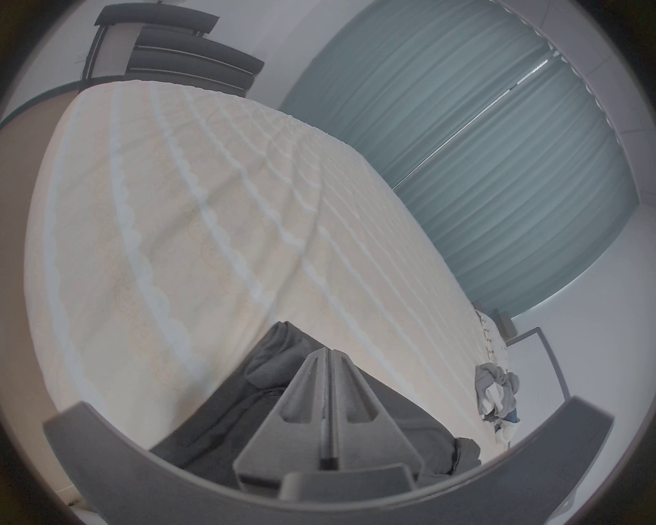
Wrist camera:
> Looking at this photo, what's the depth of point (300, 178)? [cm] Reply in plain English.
Looking through the camera, point (300, 178) is about 32.3 cm away.
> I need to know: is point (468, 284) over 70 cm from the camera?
yes
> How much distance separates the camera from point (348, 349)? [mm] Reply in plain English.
From where the picture was taken, point (348, 349) is about 186 mm away.
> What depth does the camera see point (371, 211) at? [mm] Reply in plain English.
Point (371, 211) is at a depth of 503 mm.
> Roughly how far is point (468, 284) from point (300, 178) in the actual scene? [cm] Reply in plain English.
Point (300, 178) lies at a distance from point (468, 284) of about 173.5 cm.
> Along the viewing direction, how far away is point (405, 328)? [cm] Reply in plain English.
Point (405, 328) is at a depth of 28.9 cm.
